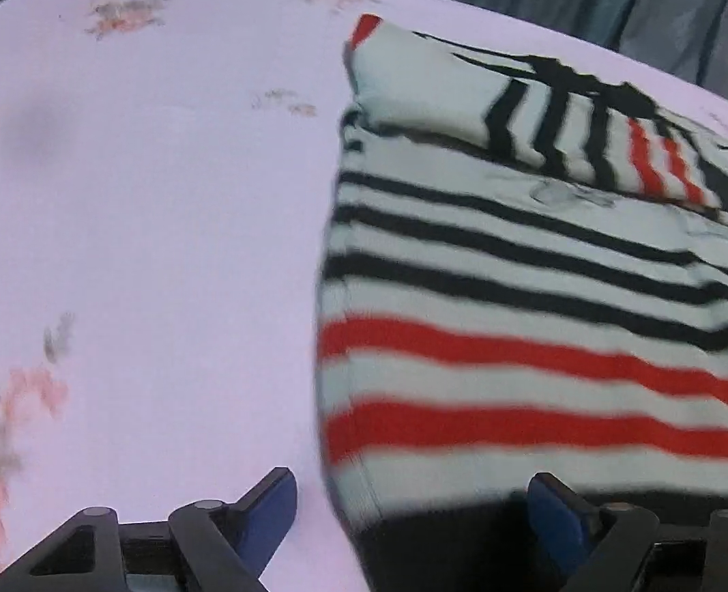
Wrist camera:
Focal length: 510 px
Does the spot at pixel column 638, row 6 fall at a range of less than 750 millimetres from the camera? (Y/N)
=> N
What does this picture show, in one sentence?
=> A robot gripper's two fingers reach over a partly folded striped garment lying on a pale pinkish sheet with a faint floral pattern.
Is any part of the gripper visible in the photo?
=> Yes, at the bottom edge.
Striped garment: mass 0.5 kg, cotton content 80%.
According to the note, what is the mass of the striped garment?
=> The striped garment's mass is 0.5 kg.
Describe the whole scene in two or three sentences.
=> A knit garment in white, black and red stripes lies on a pale pinkish sheet with faint floral prints, with its upper part folded over. Two dark gripper fingers with bluish inner pads come in from the bottom edge. Something grey and draped-looking is visible in the top right corner.
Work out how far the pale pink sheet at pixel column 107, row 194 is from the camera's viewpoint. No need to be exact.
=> 221 millimetres
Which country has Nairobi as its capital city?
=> Kenya
